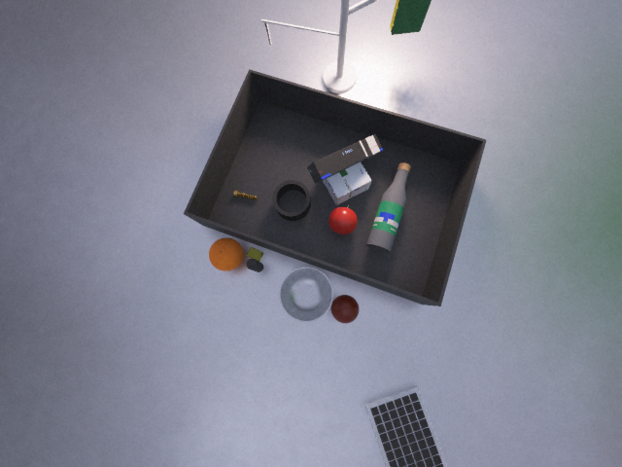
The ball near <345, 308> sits 69 cm from the camera.
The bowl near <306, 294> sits 76 cm from the camera.
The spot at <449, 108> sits 85 cm from the camera.
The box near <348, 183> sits 75 cm from the camera.
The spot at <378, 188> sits 81 cm from the camera.
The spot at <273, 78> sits 76 cm from the camera.
